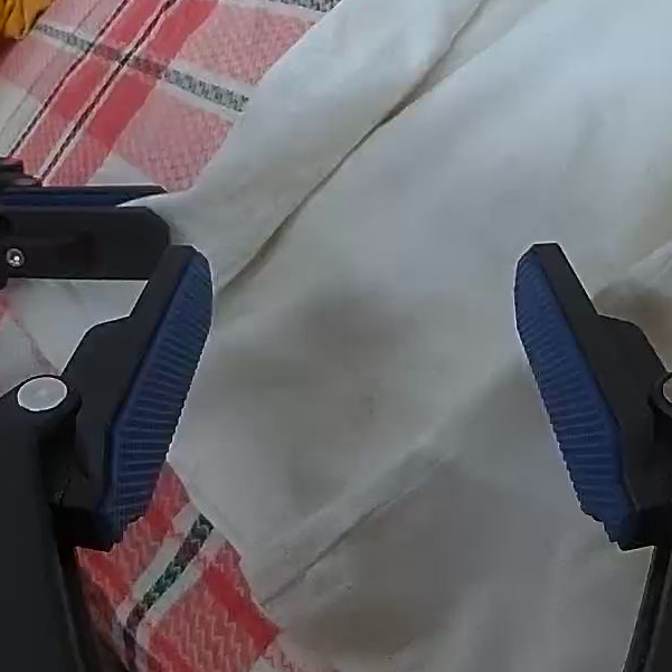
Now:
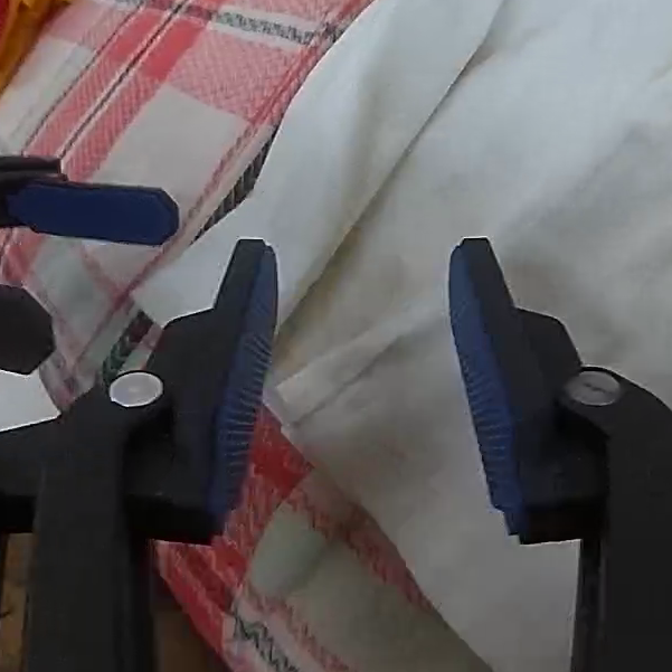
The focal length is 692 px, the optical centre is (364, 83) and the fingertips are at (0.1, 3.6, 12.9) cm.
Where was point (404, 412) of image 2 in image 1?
[381, 592]
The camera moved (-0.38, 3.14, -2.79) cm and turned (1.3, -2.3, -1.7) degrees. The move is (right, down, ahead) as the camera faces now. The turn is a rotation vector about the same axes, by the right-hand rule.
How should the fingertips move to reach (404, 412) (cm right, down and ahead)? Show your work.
Same point in image 1: (381, 592)
Lens distortion: too large to triangulate
Depth by eye ≈ 13.2 cm
Right of the camera ≈ 0.8 cm
Down from the camera ≈ 6.8 cm
Offset = (right, down, depth) - fingertips = (0.8, 6.8, 13.2) - (0.1, 3.6, 12.9) = (0.7, 3.2, 0.3) cm
Would closing now pinch that exact spot? no
